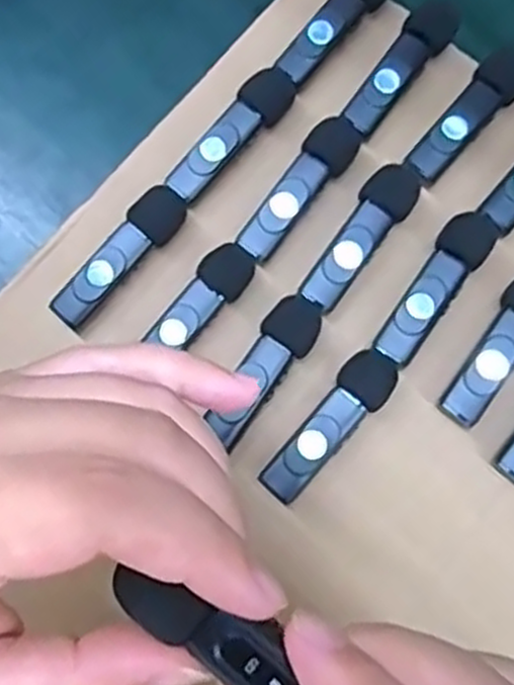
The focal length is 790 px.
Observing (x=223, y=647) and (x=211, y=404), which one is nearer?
(x=223, y=647)

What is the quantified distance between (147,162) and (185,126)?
22 millimetres

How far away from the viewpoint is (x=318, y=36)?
31.2 cm

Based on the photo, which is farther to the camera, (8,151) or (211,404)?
(8,151)

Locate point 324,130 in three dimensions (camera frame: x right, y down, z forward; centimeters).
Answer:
(2.6, -8.3, 30.7)

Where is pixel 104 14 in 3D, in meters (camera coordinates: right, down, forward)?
(-0.071, -0.153, 0.359)

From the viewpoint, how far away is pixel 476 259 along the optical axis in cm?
30.2

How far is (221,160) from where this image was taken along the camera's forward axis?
0.307 m

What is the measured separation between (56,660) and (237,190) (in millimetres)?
204

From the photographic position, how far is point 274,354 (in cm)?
29.4

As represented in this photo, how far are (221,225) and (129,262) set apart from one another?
43 millimetres

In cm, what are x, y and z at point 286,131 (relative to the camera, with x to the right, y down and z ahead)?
(1.2, -8.8, 32.4)

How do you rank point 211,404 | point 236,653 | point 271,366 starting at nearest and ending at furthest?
point 236,653 < point 211,404 < point 271,366

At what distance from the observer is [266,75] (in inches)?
12.32

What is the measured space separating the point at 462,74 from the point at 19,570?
0.879 ft

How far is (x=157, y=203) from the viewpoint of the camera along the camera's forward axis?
30.6 centimetres

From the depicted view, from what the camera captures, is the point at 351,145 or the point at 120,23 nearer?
the point at 351,145

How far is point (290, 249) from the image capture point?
1.025ft

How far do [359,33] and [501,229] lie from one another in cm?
10.1

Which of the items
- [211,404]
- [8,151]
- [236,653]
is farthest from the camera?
[8,151]

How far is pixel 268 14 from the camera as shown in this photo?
0.331 m

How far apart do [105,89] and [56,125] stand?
29 mm

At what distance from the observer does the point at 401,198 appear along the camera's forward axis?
0.304m
